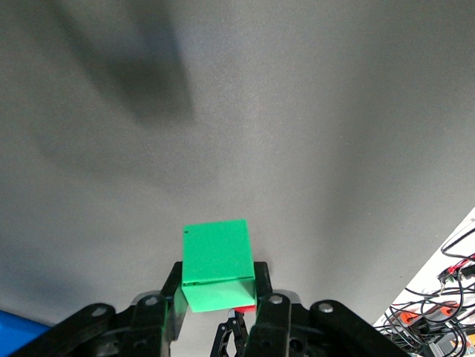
Set the gripper width for the green cube: how wide is it?

33 mm

